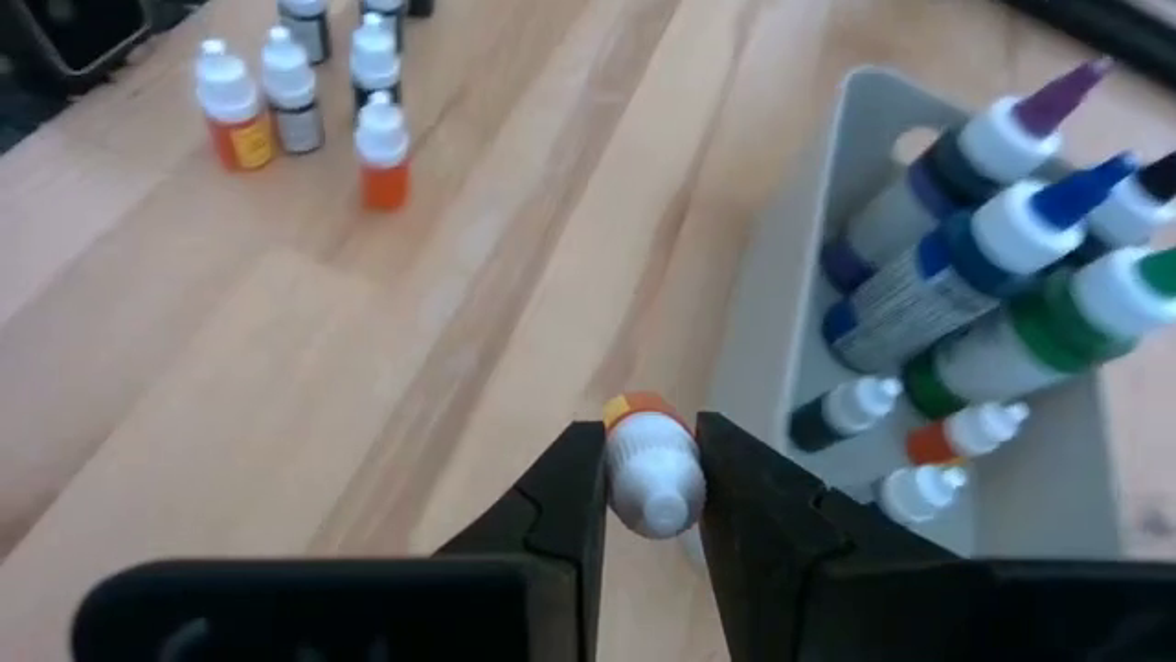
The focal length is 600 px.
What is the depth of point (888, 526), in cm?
6.6
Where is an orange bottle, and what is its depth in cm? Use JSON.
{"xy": [381, 135], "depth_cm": 20.8}
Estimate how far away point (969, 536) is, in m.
0.24
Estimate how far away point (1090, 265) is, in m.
0.19
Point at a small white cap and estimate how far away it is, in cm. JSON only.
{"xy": [655, 471], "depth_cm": 8.9}
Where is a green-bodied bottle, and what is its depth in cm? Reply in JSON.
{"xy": [1072, 324], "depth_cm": 19.5}
